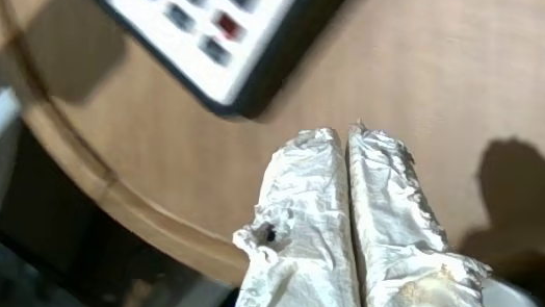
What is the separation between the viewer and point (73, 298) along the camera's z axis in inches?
20.95

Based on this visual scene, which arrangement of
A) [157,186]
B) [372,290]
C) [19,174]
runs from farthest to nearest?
[19,174], [157,186], [372,290]

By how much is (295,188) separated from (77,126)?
0.283m

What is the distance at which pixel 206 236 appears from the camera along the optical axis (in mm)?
336

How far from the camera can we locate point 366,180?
0.347 feet

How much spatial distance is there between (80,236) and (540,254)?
2.436 feet

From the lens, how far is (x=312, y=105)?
0.990 feet

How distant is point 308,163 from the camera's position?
0.361 feet

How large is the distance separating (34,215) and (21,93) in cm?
47.9

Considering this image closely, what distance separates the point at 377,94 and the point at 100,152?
156mm

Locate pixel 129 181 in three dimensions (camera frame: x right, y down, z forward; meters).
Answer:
(-0.075, 0.015, 0.353)

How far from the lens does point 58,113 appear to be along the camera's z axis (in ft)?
1.218

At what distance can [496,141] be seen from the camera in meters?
0.266

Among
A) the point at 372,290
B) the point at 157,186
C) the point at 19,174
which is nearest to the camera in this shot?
the point at 372,290

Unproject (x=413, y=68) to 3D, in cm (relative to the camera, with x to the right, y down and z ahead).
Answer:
(5.8, -3.5, 27.9)

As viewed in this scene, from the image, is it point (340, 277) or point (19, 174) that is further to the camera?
point (19, 174)

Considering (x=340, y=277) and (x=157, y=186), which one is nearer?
(x=340, y=277)

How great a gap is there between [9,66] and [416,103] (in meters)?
0.229

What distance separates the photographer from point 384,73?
0.285 metres

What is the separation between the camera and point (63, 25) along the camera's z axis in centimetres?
36.0

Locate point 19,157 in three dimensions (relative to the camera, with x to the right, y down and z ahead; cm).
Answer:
(-28.3, 0.5, 75.2)

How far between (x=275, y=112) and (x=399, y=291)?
0.229m

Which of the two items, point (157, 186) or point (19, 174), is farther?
point (19, 174)
